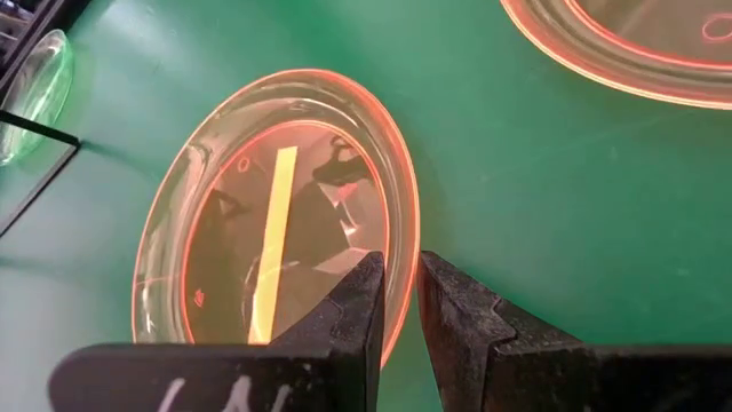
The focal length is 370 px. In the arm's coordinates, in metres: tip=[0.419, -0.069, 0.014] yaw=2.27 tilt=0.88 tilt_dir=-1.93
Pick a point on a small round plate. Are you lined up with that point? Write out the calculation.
Small round plate: at (286, 198)
Where the gripper would land if lowered vertically: (424, 282)
Gap right in the picture ≈ -0.061 m
Gap up in the picture ≈ 0.044 m
Picture right, in the arm's axes = (cos(yaw), sin(yaw)) = (cos(2.27), sin(2.27)) = (-0.644, 0.765)
Picture up, in the arm's axes = (-sin(yaw), cos(yaw)) = (-0.765, -0.644)
Move = gap right × picture right + gap up × picture up = -0.061 × (-0.644, 0.765) + 0.044 × (-0.765, -0.644) = (0.006, -0.075) m
Goal = tip + move = (0.419, -0.069) + (0.006, -0.075) = (0.425, -0.144) m
Length of the move = √(0.006² + (-0.075)²) = 0.075 m
Lined up (within 0.02 m)? 0.075 ≥ 0.02, so no
